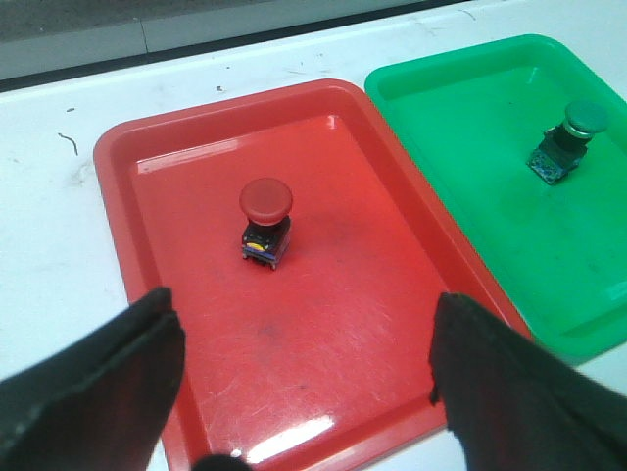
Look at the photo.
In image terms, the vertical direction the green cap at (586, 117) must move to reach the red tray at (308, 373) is down.
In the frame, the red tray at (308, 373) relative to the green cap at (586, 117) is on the left.
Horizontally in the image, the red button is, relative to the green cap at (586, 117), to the left.
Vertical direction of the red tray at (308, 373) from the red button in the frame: down
